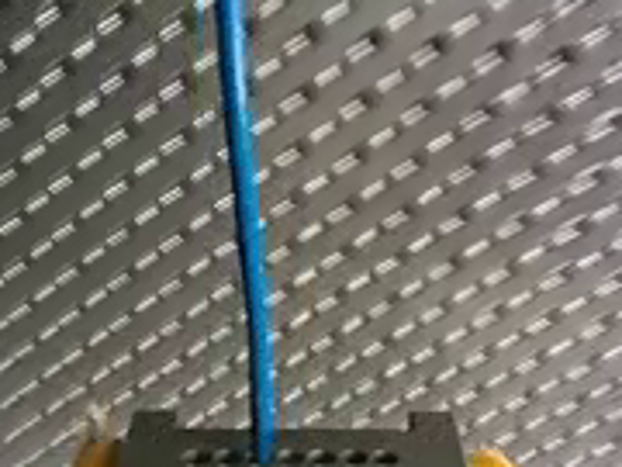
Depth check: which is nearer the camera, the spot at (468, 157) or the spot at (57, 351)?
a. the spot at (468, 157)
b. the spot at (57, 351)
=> a
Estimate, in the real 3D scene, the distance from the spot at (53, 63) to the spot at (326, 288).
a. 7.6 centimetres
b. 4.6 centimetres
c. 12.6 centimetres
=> c
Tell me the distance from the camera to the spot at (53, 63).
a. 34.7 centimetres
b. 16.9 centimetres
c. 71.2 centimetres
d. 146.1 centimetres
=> a
